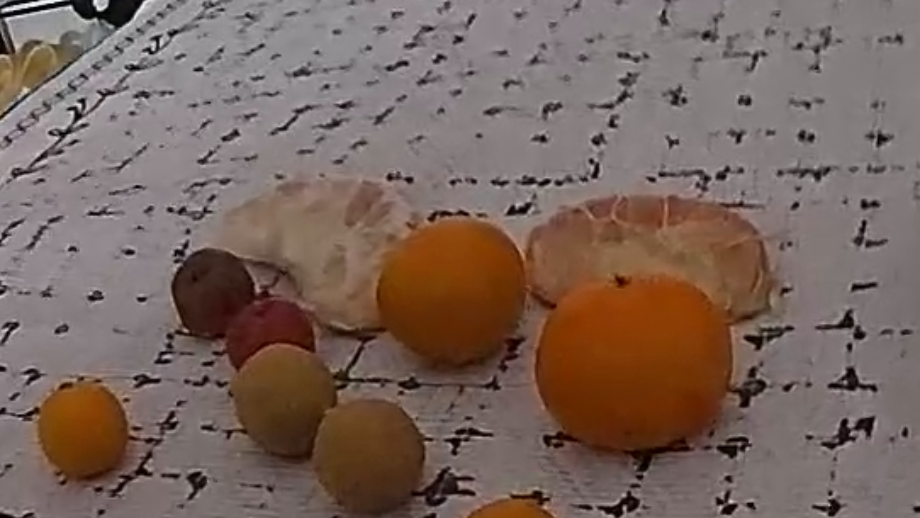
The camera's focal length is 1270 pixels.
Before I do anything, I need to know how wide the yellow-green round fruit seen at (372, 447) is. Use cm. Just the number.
2.5
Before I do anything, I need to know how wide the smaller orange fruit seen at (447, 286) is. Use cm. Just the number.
3.6
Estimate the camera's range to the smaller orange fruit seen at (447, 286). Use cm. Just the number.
30.9
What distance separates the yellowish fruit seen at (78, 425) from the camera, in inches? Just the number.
11.9
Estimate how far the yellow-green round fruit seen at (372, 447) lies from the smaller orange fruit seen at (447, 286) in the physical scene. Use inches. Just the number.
2.1
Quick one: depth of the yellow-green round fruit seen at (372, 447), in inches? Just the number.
10.7
